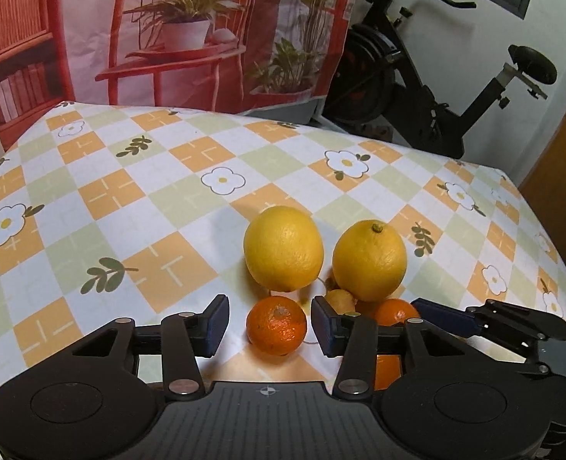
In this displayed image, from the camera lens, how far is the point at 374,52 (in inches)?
38.99

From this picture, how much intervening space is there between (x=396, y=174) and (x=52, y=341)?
39.8cm

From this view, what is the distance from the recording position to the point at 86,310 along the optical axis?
0.165 m

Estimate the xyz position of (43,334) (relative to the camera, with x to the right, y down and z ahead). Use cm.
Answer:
(-16.8, 7.3, 14.2)

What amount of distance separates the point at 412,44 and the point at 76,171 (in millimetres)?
1467

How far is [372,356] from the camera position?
74 mm

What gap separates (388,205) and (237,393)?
0.922ft

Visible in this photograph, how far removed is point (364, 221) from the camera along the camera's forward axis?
0.632ft

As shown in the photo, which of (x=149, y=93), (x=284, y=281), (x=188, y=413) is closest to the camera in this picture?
(x=188, y=413)

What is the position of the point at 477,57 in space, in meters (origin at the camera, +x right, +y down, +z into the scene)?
(0.871, -0.763, 0.896)

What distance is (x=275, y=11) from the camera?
0.707 meters

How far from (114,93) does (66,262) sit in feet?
1.892

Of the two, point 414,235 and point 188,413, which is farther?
point 414,235

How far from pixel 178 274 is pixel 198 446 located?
0.172m

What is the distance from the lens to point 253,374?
0.544 ft

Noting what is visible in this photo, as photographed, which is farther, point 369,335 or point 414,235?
point 414,235

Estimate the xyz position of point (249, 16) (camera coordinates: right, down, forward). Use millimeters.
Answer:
(-90, -617, 669)

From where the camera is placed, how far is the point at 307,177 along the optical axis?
12.02 inches

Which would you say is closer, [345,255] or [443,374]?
[443,374]

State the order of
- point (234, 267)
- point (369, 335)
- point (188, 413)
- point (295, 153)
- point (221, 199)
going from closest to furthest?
point (188, 413), point (369, 335), point (234, 267), point (221, 199), point (295, 153)

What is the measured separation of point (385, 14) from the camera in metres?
0.884

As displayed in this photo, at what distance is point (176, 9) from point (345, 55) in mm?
826

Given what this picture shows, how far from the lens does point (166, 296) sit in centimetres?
18.9
